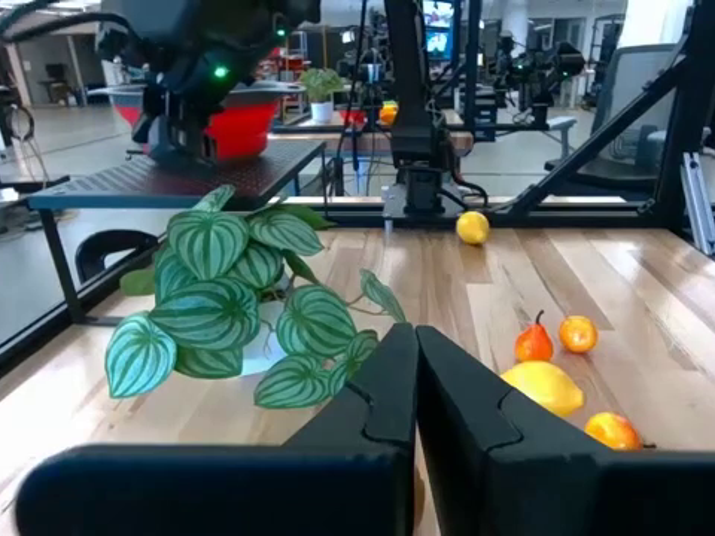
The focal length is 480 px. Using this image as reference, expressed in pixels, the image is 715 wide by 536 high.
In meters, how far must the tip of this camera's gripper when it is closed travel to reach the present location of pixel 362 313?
0.391

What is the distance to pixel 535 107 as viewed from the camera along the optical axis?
218.0cm

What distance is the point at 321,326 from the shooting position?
1.197 ft

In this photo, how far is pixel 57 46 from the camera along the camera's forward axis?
413.1 cm

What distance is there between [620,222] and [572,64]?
1.575 meters

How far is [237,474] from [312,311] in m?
0.337

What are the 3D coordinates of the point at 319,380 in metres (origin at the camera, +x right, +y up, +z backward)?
(-0.028, -0.084, -0.360)

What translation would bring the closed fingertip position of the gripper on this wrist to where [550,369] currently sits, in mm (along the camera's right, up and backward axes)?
(125, -53, -231)

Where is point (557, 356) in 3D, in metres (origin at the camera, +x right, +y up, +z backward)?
(0.182, -0.081, -0.431)

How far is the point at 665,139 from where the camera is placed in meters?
0.726

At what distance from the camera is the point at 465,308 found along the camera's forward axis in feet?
1.737

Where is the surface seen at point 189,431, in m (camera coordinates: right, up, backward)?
(-0.126, -0.123, -0.366)

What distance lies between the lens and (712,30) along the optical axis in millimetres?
640

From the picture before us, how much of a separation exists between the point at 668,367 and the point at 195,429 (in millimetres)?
398

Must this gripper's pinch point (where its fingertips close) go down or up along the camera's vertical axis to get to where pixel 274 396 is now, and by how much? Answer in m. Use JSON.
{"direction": "down", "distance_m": 0.076}

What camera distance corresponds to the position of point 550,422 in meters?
0.063

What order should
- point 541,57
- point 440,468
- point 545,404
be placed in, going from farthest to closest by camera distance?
point 541,57 → point 545,404 → point 440,468

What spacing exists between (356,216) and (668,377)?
54.9 centimetres

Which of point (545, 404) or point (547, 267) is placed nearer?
point (545, 404)

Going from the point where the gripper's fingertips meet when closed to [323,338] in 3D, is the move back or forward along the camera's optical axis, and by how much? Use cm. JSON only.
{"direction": "forward", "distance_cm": 25.3}

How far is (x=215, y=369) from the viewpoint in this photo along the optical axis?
37.6 cm

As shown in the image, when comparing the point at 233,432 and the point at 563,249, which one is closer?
the point at 233,432

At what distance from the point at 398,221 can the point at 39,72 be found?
462.0cm

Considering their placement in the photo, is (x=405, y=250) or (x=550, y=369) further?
(x=405, y=250)

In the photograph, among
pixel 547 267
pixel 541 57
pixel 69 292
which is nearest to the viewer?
pixel 69 292

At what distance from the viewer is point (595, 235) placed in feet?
2.419

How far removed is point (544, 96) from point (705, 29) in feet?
5.303
